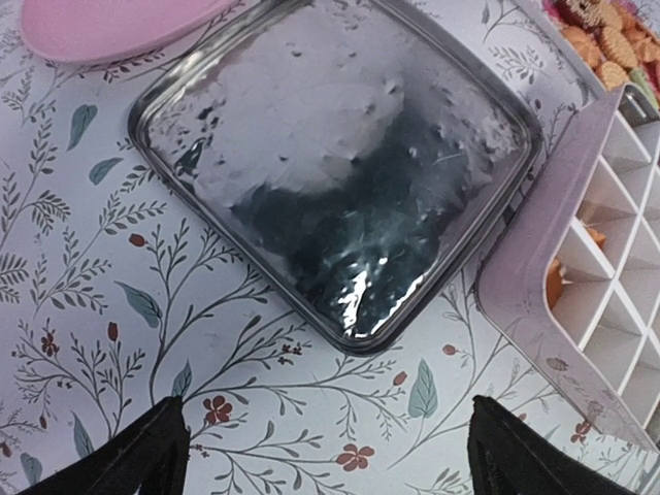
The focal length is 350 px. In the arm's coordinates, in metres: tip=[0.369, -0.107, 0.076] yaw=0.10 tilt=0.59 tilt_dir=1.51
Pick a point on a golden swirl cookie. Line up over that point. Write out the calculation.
Golden swirl cookie: at (611, 72)
Where the gripper would land: (312, 367)
Offset right in the image ~ 0.244 m
Offset up in the image ~ 0.206 m
Image right, in the arm's axes = (cos(yaw), sin(yaw)) = (cos(0.10), sin(0.10)) = (0.995, 0.100)
Image up, in the arm's axes = (-sin(yaw), cos(yaw)) = (-0.100, 0.995)
Move = offset right * image right + offset up * image up = 0.244 * (0.995, 0.100) + 0.206 * (-0.100, 0.995) = (0.222, 0.229) m
Target = tip + move = (0.369, -0.107) + (0.222, 0.229) = (0.591, 0.122) m
Length of the move = sqrt(0.222**2 + 0.229**2) = 0.319 m
Already lined up (within 0.02 m)? 0.319 >= 0.02, so no
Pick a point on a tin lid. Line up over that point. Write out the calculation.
Tin lid: at (331, 134)
Where the gripper would land: (312, 367)
Offset right in the image ~ 0.010 m
Offset up in the image ~ 0.120 m
Image right, in the arm's axes = (cos(yaw), sin(yaw)) = (cos(0.10), sin(0.10)) = (0.995, 0.100)
Image up, in the arm's axes = (-sin(yaw), cos(yaw)) = (-0.100, 0.995)
Move = offset right * image right + offset up * image up = 0.010 * (0.995, 0.100) + 0.120 * (-0.100, 0.995) = (-0.002, 0.120) m
Target = tip + move = (0.369, -0.107) + (-0.002, 0.120) = (0.367, 0.013) m
Length of the move = sqrt((-0.002)**2 + 0.120**2) = 0.120 m
Already lined up (within 0.02 m)? 0.120 >= 0.02, so no
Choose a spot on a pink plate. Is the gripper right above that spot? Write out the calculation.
Pink plate: at (78, 31)
Where the gripper would land: (312, 367)
Offset right in the image ~ -0.163 m
Offset up in the image ~ 0.204 m
Image right, in the arm's axes = (cos(yaw), sin(yaw)) = (cos(0.10), sin(0.10)) = (0.995, 0.100)
Image up, in the arm's axes = (-sin(yaw), cos(yaw)) = (-0.100, 0.995)
Move = offset right * image right + offset up * image up = -0.163 * (0.995, 0.100) + 0.204 * (-0.100, 0.995) = (-0.183, 0.187) m
Target = tip + move = (0.369, -0.107) + (-0.183, 0.187) = (0.186, 0.080) m
Length of the move = sqrt((-0.183)**2 + 0.187**2) = 0.262 m
Lined up (within 0.02 m)? 0.262 >= 0.02, so no
